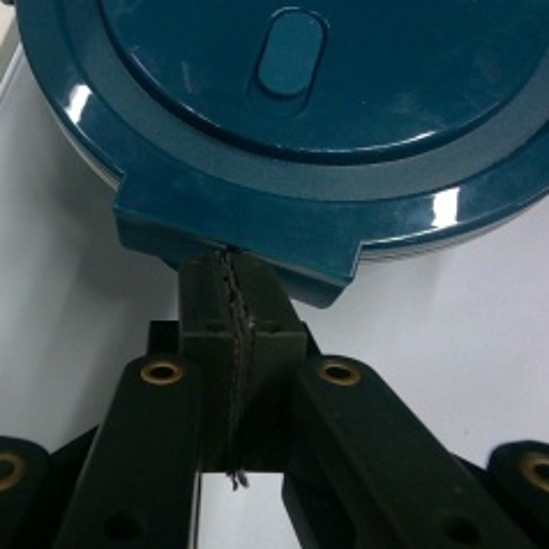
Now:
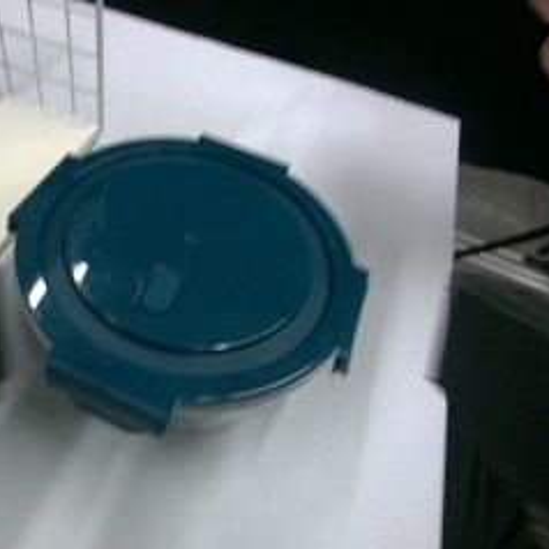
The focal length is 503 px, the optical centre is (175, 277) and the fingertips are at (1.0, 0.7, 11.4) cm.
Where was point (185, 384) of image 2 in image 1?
[361, 217]
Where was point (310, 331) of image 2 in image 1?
out of view
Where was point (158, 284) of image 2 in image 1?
[281, 46]
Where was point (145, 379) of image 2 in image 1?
[291, 220]
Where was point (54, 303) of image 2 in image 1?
[107, 108]
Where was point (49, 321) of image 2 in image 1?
[106, 142]
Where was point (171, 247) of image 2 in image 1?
out of view
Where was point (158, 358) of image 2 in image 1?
[302, 179]
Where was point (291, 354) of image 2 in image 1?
[542, 136]
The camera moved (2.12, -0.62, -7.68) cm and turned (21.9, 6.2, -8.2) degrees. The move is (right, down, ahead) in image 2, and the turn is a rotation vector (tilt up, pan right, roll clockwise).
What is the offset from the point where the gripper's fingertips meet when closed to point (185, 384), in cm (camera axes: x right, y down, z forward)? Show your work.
Same point in image 1: (361, 217)
Lens distortion: small
Corrected for the turn = (361, 217) rotated by (-21.9, -6.2, 8.2) degrees = (299, 435)
Parallax in x = 299 - 185 = 114 px
Pixels from centre = 299 - 175 = 124 px
Depth = (focal length * move right - pixels from centre * move ahead) / parallax = (503 * 2.12 - 124 * (-7.68)) / 114 = (1066.36 - (-952.32)) / 114 = 2018.68 / 114 = 17.7 cm
Right of the camera = (x - centre x) * depth / focal length = (185 - 175) * 17.7 / 503 = 0.4 cm
Down from the camera = (y - centre y) * depth / focal length = (384 - 277) * 17.7 / 503 = 3.8 cm
From the fingertips = (right, down, depth) - fingertips = (0.4, 3.8, 17.7) - (1.0, 0.7, 11.4) = (-0.6, 3.1, 6.3) cm
If I closed now, would that point be between the fingertips? no
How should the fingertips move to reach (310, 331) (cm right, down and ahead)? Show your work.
Same point in image 1: out of view, so can't triangulate
Depth ≈ 19.9 cm
Right of the camera = (x - centre x) * depth / focal length = (310 - 175) * 19.9 / 503 = 5.3 cm
Down from the camera = (y - centre y) * depth / focal length = (331 - 277) * 19.9 / 503 = 2.1 cm
From the fingertips = (right, down, depth) - fingertips = (5.3, 2.1, 19.9) - (1.0, 0.7, 11.4) = (4.3, 1.4, 8.5) cm
If I closed now, would that point be between the fingertips? no
